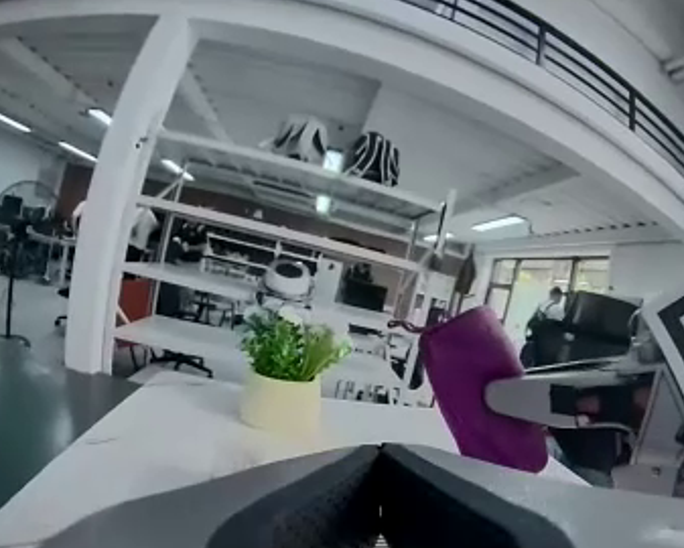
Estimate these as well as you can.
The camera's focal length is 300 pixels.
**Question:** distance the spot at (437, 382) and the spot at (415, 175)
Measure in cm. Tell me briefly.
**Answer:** ~413.5 cm

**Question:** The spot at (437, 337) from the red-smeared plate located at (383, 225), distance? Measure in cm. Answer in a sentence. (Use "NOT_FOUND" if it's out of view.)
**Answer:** NOT_FOUND

